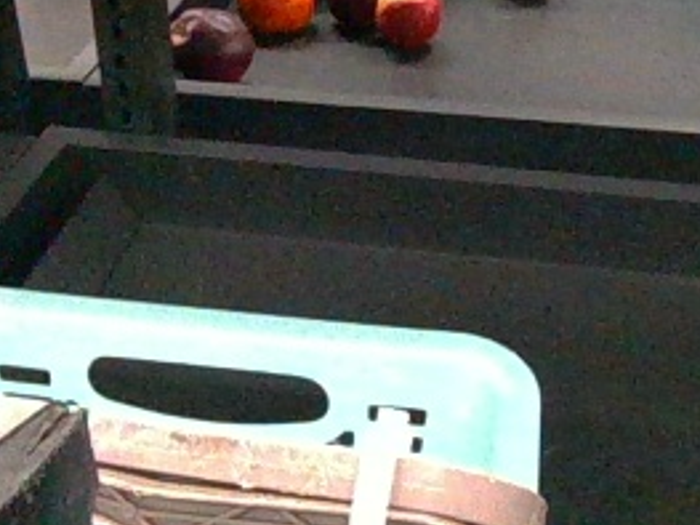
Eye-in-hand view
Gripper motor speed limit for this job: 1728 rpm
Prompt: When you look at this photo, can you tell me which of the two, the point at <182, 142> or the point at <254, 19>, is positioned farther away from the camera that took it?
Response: the point at <254, 19>

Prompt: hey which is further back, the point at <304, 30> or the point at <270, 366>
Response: the point at <304, 30>

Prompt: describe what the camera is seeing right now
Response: A light turquoise plastic piece with an oval handle slot sits in front of a dark, empty-looking tray or bin, with some round fruit on a grey surface behind it.

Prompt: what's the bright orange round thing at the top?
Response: Looks like an orange-coloured fruit, partly cut off

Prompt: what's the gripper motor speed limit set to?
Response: The gripper motor speed limit is 1728 rpm.

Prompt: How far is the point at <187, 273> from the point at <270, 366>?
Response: approximately 38.3 centimeters

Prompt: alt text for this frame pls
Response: Turquoise plastic panel with a handle cutout in front of a dark bin, with fruit on a grey surface behind.

